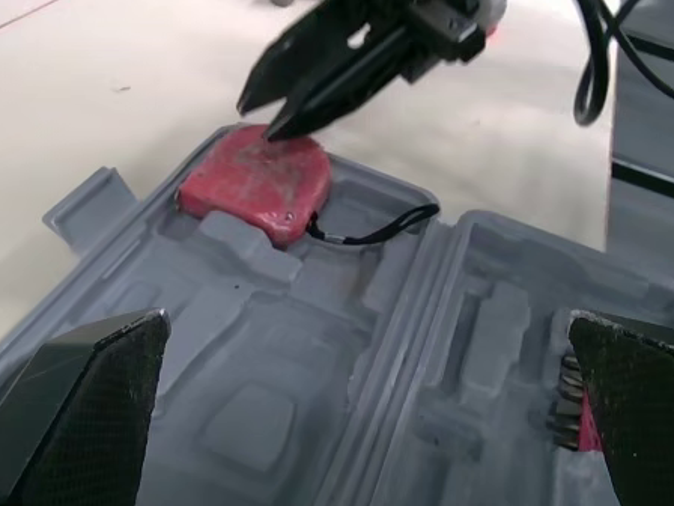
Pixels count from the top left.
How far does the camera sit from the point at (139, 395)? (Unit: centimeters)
8.5 cm.

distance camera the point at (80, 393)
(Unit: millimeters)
65 mm.

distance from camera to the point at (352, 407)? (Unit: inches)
8.3 in.

